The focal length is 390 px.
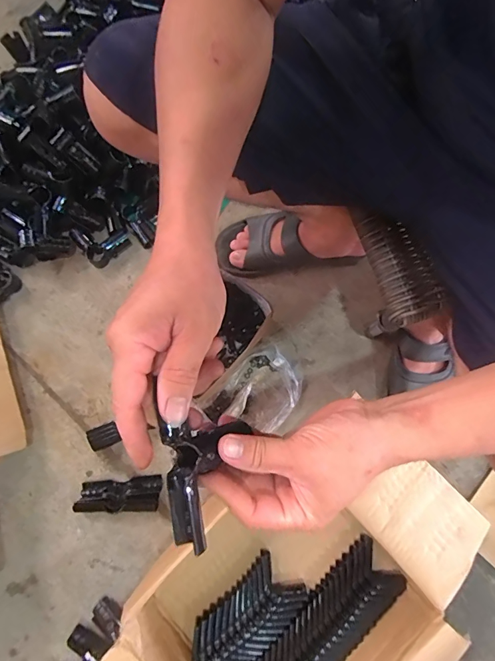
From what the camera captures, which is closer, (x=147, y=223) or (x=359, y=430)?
(x=359, y=430)

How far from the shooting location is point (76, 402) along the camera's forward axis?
688 millimetres

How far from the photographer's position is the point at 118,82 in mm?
365

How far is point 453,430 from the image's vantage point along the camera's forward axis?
0.283m

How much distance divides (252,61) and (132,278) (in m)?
0.483

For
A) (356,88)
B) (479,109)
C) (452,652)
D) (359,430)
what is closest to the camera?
(359,430)

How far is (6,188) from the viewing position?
0.672m

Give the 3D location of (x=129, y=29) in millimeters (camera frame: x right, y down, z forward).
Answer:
(-112, -285, 370)

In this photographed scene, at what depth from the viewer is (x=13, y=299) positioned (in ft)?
2.413

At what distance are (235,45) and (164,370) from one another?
0.257 metres

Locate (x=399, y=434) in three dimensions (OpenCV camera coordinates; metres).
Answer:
(0.111, 0.076, 0.283)

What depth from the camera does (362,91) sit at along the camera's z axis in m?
0.407

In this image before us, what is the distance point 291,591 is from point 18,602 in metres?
0.444

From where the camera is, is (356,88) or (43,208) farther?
(43,208)

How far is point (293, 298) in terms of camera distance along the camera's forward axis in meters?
0.719

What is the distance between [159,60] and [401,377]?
1.787 ft

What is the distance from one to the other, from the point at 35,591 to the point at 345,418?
25.74 inches

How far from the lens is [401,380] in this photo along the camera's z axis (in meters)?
0.640

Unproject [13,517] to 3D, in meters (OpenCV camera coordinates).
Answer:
(-0.396, 0.316, 0.661)

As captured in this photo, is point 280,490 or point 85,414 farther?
point 85,414

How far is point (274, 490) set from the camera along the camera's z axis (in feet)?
1.016

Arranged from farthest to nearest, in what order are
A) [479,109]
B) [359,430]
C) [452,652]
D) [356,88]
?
[452,652] → [356,88] → [479,109] → [359,430]

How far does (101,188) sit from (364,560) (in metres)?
0.755
